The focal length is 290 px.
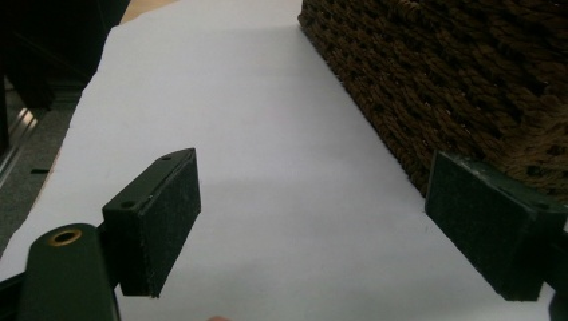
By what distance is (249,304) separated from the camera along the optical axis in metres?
0.130

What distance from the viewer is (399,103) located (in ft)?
0.637

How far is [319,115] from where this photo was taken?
234mm

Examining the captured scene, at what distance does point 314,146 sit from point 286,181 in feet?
0.130

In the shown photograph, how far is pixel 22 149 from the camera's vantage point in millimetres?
1269

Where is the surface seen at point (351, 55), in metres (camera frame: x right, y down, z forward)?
(0.057, -0.089, 0.246)

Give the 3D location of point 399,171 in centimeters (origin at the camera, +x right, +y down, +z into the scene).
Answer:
(7.8, 0.7, 19.5)

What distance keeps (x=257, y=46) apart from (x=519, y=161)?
0.261 meters

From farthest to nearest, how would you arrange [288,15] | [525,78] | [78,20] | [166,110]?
[78,20]
[288,15]
[166,110]
[525,78]

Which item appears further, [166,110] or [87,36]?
[87,36]

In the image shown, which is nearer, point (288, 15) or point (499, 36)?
point (499, 36)

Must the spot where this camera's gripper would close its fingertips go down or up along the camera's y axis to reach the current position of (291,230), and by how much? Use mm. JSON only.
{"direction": "down", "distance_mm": 36}

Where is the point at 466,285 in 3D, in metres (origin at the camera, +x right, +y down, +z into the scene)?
(0.090, 0.062, 0.142)

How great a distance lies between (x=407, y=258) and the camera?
151 millimetres

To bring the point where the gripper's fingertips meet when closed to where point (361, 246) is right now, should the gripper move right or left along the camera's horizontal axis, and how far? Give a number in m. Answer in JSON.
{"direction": "right", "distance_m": 0.031}

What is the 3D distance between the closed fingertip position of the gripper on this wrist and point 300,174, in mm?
76

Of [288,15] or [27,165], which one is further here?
[27,165]

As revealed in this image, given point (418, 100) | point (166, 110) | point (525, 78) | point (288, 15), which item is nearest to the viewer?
point (525, 78)

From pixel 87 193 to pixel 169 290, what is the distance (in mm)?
80

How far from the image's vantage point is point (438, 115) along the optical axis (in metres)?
0.164

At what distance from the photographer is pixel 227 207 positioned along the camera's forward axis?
0.165 metres

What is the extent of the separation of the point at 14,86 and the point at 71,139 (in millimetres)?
1569

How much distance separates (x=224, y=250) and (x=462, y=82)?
0.490 feet

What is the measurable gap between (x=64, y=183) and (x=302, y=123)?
15.8 cm

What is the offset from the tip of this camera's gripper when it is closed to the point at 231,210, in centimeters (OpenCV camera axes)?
(-4.0, 2.6, 5.3)

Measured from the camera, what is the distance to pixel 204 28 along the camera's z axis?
339mm

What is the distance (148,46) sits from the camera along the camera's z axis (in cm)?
29.8
